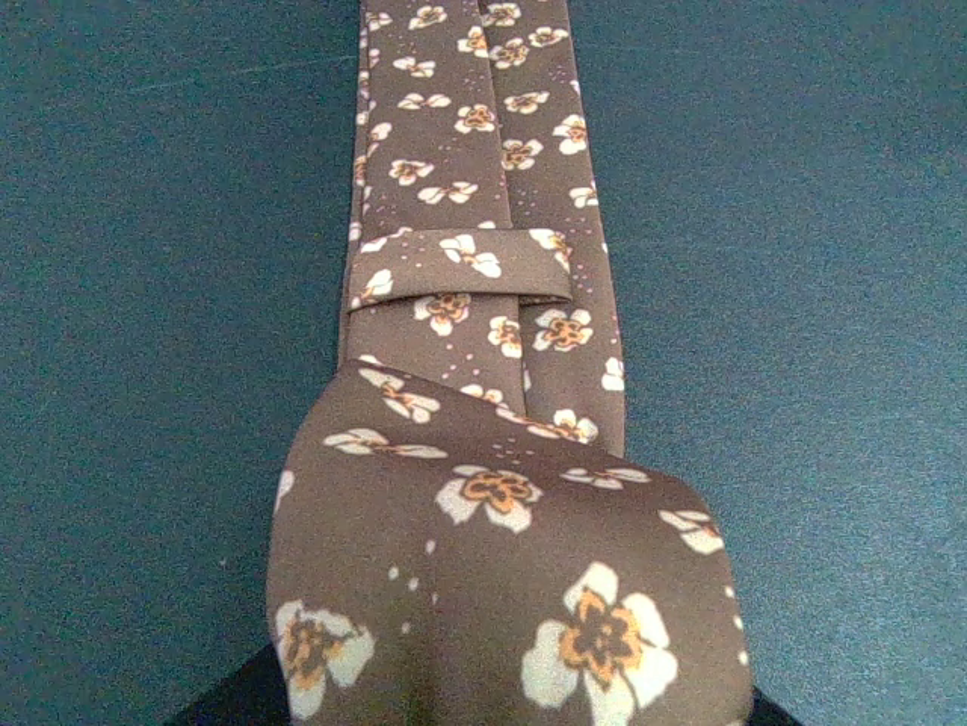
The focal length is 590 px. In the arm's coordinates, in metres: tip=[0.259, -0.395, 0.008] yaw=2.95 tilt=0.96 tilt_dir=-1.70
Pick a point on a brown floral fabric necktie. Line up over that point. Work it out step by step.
Brown floral fabric necktie: pixel (478, 567)
Spot straight below the gripper: (488, 572)
Offset right in the image ≈ 0.002 m
Offset up in the image ≈ -0.006 m
Image right, in the arm's axes = (cos(yaw), sin(yaw)) = (cos(2.95), sin(2.95)) = (-0.982, 0.190)
Image up, in the arm's axes = (-sin(yaw), cos(yaw)) = (-0.190, -0.982)
Move = offset right × image right + offset up × image up = 0.002 × (-0.982, 0.190) + (-0.006) × (-0.190, -0.982) = (-0.001, 0.006) m
Target = tip + move = (0.259, -0.395) + (-0.001, 0.006) = (0.258, -0.389) m
Distance to move = √((-0.001)² + 0.006²) = 0.006 m
Lined up before the move (within 0.02 m)? 0.006 < 0.02, so yes
